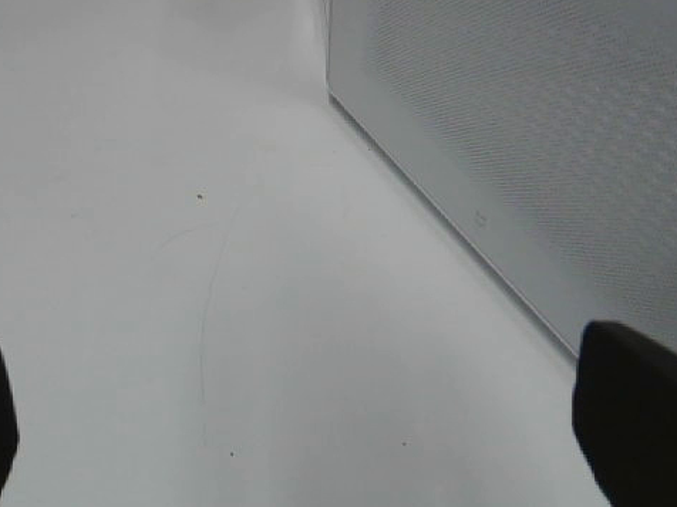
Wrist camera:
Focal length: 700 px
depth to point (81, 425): 381 millimeters
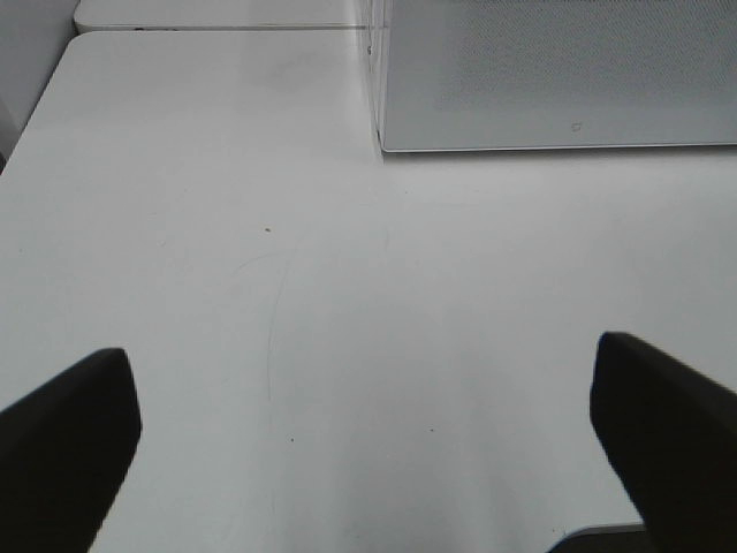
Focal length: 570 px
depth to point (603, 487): 353 millimeters
